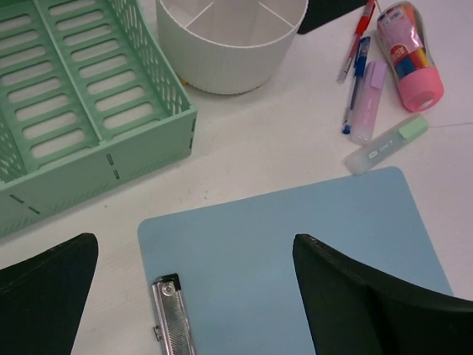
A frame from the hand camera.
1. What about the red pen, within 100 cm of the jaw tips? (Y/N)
Y
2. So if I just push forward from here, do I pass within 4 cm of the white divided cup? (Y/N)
Y
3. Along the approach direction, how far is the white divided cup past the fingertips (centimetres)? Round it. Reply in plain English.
Close to 21 cm.
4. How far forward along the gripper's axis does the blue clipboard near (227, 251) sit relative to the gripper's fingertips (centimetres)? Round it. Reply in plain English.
9 cm in the pointing direction.
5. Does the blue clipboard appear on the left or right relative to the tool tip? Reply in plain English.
Right, as far as I can tell.
